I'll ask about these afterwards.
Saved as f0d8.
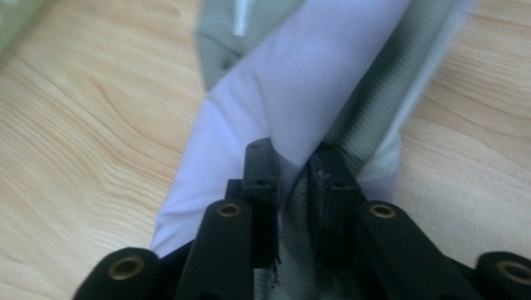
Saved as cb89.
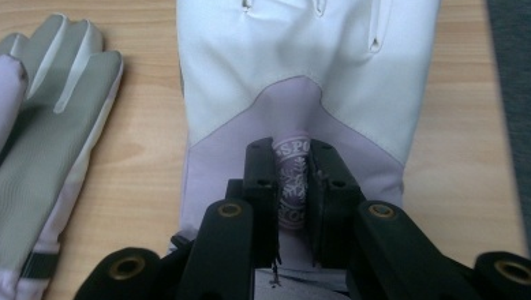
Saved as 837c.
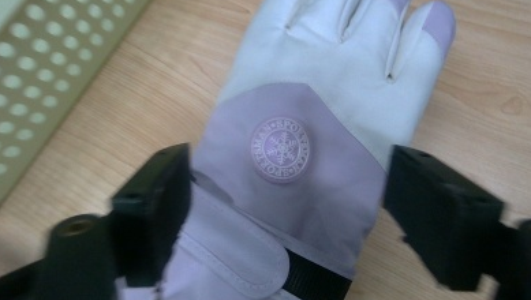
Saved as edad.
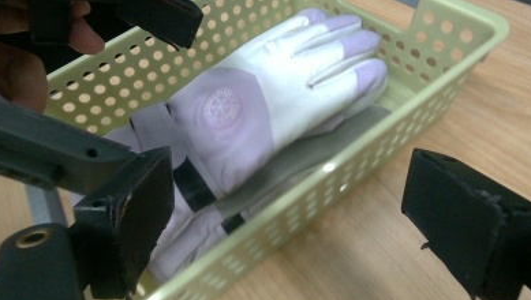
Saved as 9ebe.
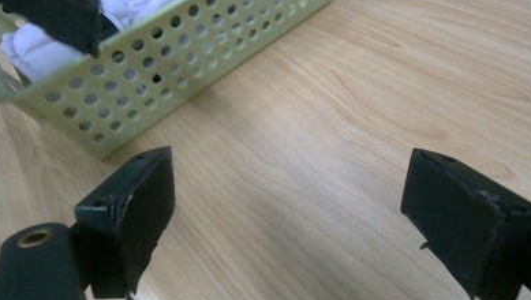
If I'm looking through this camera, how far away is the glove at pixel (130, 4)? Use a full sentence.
In camera coordinates, the glove at pixel (130, 4) has a depth of 237 mm.

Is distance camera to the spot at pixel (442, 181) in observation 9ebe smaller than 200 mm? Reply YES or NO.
YES

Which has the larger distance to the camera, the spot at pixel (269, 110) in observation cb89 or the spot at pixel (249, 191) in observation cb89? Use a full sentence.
From the camera's viewpoint, the farther of the spot at pixel (269, 110) in observation cb89 and the spot at pixel (249, 191) in observation cb89 is the spot at pixel (269, 110) in observation cb89.

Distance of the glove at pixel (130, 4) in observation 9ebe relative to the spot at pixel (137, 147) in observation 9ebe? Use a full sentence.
The direct distance between the spot at pixel (137, 147) in observation 9ebe and the glove at pixel (130, 4) in observation 9ebe works out to 117 mm.

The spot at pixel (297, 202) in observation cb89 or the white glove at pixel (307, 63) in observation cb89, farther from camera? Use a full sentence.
Depth comparison of the spot at pixel (297, 202) in observation cb89 and the white glove at pixel (307, 63) in observation cb89: the farther is the white glove at pixel (307, 63) in observation cb89.

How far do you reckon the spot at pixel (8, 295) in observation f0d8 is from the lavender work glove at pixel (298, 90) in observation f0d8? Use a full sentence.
Going straight from the spot at pixel (8, 295) in observation f0d8 to the lavender work glove at pixel (298, 90) in observation f0d8 covers 164 mm.

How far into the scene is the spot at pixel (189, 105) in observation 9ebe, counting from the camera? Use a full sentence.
The range from the camera to the spot at pixel (189, 105) in observation 9ebe is 250 mm.

